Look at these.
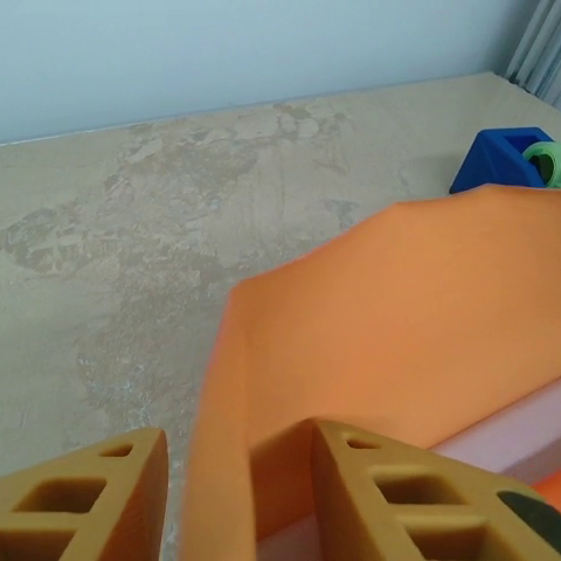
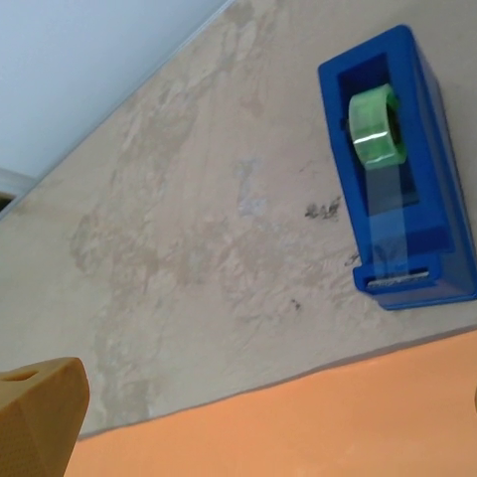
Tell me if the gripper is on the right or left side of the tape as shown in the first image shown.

left

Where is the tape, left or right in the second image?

right

